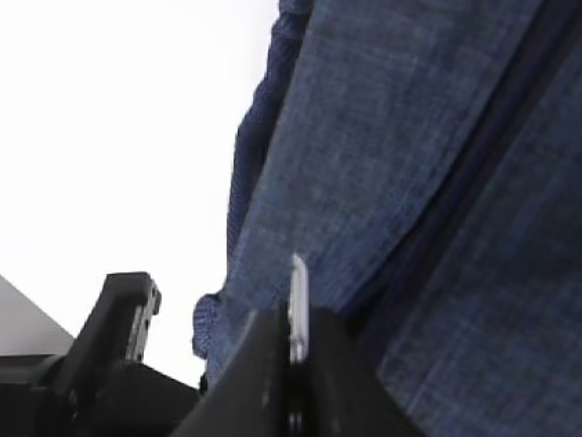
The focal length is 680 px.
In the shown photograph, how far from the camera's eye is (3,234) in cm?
60.8

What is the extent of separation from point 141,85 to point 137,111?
1.9 cm

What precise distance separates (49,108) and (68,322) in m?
0.177

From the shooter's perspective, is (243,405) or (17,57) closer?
(243,405)

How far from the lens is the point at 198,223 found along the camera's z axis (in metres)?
0.466

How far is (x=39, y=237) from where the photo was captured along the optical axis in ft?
1.890

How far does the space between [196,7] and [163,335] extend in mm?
231

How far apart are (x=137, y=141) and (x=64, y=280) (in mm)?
140

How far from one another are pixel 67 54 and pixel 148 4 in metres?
0.098

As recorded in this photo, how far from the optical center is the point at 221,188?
0.452 m

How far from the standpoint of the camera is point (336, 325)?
10.8 cm

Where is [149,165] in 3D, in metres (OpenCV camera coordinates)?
(-0.102, -0.039, 0.492)

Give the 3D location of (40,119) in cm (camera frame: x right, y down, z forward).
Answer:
(-20.9, -8.3, 57.2)

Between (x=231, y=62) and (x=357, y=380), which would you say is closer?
(x=357, y=380)

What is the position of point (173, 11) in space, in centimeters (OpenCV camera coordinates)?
(-8.2, -14.5, 47.6)

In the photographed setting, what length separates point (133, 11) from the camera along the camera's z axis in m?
0.500

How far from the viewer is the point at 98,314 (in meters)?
0.272

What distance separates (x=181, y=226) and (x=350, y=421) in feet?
1.320

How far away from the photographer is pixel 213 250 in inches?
18.05

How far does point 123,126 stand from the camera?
509 mm

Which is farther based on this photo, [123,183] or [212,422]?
[123,183]
